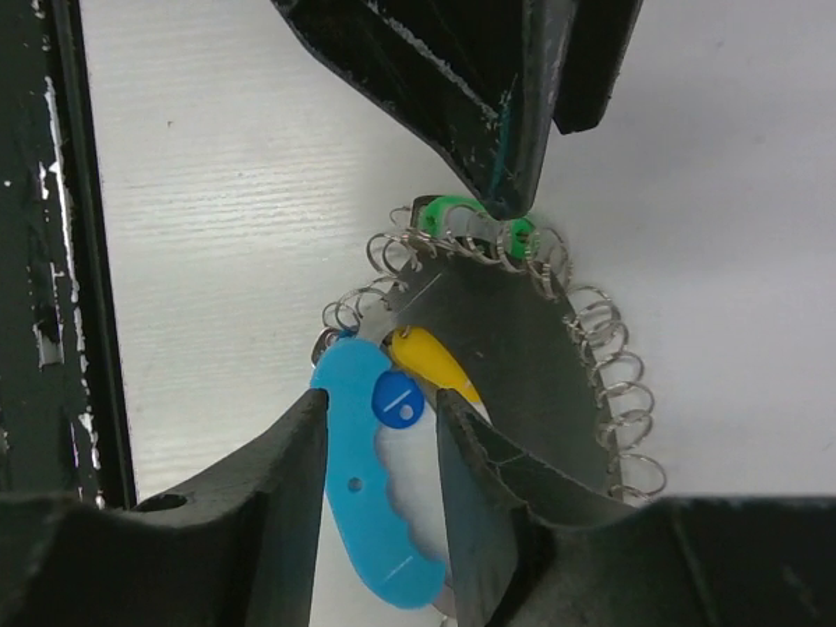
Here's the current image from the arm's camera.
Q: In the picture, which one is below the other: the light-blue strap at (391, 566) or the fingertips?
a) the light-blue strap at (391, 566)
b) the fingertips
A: a
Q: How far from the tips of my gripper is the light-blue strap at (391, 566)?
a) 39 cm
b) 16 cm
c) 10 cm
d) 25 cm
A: c
